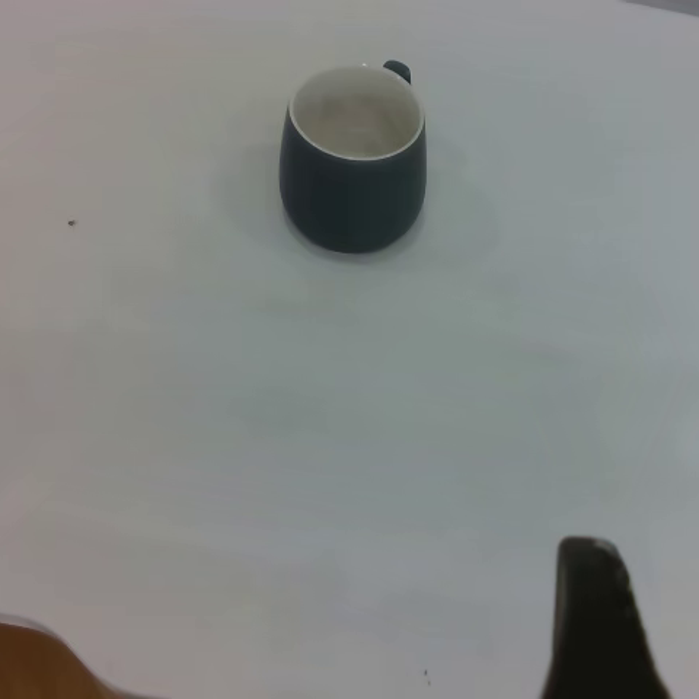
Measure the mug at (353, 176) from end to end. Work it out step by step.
True size ≈ 11.8 cm
Edges: (353, 67), (353, 252)
Apparent size = 252 - 67 = 185 px
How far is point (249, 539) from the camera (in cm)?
46.6
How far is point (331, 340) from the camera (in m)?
0.531
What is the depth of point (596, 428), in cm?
51.9
